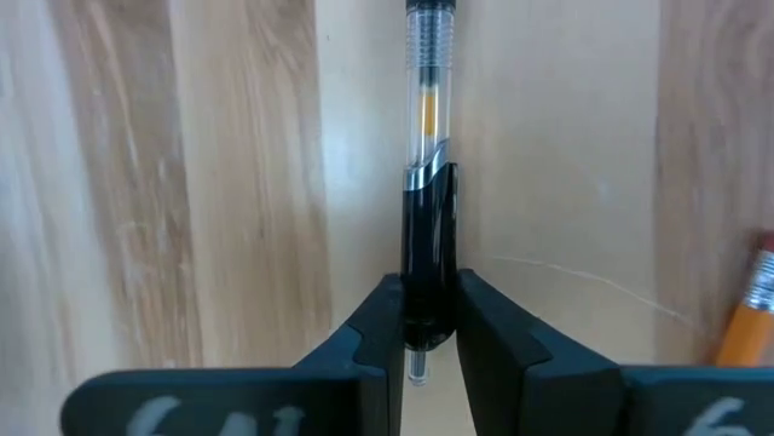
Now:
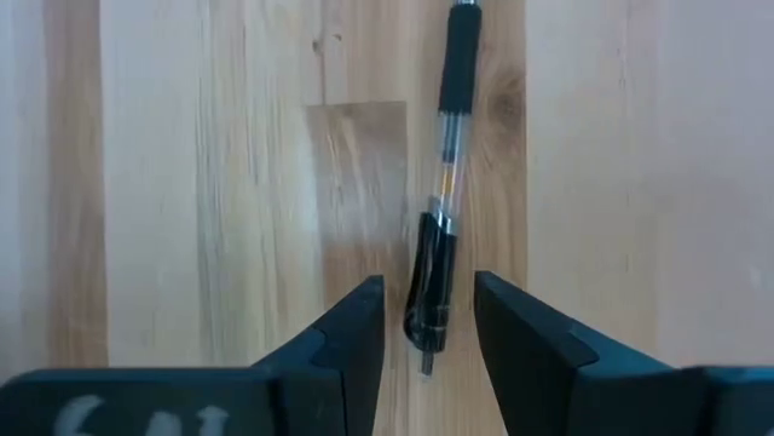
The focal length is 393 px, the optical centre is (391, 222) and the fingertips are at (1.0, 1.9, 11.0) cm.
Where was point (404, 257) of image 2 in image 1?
[181, 180]
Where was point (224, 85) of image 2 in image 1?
out of view
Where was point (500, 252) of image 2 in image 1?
[290, 163]
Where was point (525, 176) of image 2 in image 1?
[316, 64]
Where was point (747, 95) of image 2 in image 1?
out of view
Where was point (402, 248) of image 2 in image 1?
[177, 169]
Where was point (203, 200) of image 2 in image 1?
out of view
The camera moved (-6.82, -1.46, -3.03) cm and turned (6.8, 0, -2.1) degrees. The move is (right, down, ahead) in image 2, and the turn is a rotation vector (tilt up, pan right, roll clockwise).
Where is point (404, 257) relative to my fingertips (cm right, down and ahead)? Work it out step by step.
In image 1: (181, 180)
Lens distortion: small
Corrected for the turn = (181, 180) rotated by (-6.8, 0, 2.1) degrees = (183, 219)
Shift in x = 183 - 404 = -221 px
Pixels from centre = 183 - 391 = -208 px
Depth = (focal length · move right - pixels from centre · move ahead) / shift = (393 · (-6.82) - (-208) · (-3.03)) / (-221) = (-2680.26 - 630.24) / (-221) = -3310.5 / (-221) = 15.0 cm
Right of the camera = (x - centre x) · depth / focal length = (404 - 391) · 15.0 / 393 = 0.5 cm
Down from the camera = (y - centre y) · depth / focal length = (257 - 222) · 15.0 / 393 = 1.3 cm
Offset = (right, down, depth) - fingertips = (0.5, 1.3, 15.0) - (1.0, 1.9, 11.0) = (-0.5, -0.6, 4.0) cm
Between the fingers? no
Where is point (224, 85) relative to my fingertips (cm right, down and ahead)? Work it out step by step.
In image 1: out of view, so can't triangulate
Estimated depth ≈ 15.9 cm
Right of the camera = (x - centre x) · depth / focal length = (224 - 391) · 15.9 / 393 = -6.8 cm
Down from the camera = (y - centre y) · depth / focal length = (85 - 222) · 15.9 / 393 = -5.5 cm
Offset = (right, down, depth) - fingertips = (-6.8, -5.5, 15.9) - (1.0, 1.9, 11.0) = (-7.8, -7.4, 4.9) cm
Between the fingers? no
